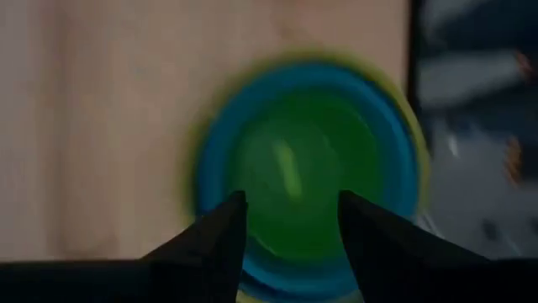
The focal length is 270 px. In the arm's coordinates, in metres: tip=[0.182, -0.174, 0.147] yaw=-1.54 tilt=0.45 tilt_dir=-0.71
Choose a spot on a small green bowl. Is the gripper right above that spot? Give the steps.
Small green bowl: at (296, 168)
Where the gripper would land: (249, 179)
Error right in the picture ≈ 0.035 m
Error up in the picture ≈ 0.006 m
Picture right, in the arm's axes = (cos(yaw), sin(yaw)) = (cos(-1.54), sin(-1.54)) = (0.031, -1.000)
Picture up, in the arm's axes = (-sin(yaw), cos(yaw)) = (1.000, 0.031)
Move = error right · picture right + error up · picture up = 0.035 · (0.031, -1.000) + 0.006 · (1.000, 0.031) = (0.007, -0.035) m
Target = tip + move = (0.182, -0.174) + (0.007, -0.035) = (0.189, -0.209) m
Length of the move = √(0.007² + (-0.035)²) = 0.036 m
Lined up (within 0.02 m)? 0.036 ≥ 0.02, so no
